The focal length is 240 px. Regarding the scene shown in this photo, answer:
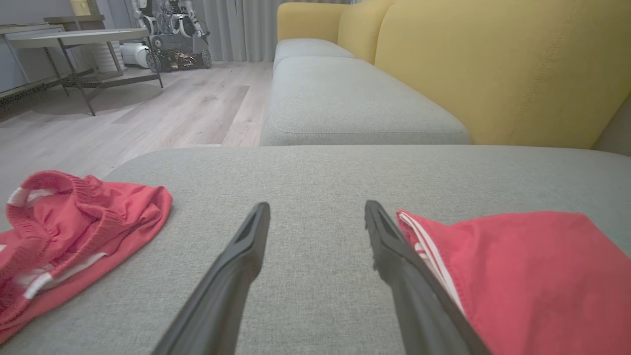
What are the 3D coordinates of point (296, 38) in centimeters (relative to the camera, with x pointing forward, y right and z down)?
(250.5, -19.9, -158.2)

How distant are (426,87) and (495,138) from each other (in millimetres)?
381

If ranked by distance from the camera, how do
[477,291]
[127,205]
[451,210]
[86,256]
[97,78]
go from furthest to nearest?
[97,78] > [451,210] > [127,205] > [86,256] > [477,291]

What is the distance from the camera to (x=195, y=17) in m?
2.655

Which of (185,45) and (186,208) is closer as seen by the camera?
(186,208)

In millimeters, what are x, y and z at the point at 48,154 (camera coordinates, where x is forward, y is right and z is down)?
(1091, -1287, -165)

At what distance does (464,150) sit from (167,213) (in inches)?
18.49

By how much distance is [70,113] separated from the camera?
1.515 meters

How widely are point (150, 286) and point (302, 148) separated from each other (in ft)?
0.987

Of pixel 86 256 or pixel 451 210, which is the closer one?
pixel 86 256

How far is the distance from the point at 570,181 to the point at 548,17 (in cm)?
39.6

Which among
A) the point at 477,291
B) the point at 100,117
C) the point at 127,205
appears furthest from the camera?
the point at 100,117

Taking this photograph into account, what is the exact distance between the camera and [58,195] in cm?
23.9

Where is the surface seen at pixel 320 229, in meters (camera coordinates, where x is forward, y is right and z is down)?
(0.250, 0.005, 0.042)

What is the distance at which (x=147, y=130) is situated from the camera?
4.378ft

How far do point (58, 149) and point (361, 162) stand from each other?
1.541m

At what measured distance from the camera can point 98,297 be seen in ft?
0.622

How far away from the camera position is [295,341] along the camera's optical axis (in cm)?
16.8

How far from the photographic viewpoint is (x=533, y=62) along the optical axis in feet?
1.661

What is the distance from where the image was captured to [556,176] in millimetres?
349

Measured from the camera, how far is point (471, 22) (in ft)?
2.224

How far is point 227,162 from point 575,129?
0.806 m
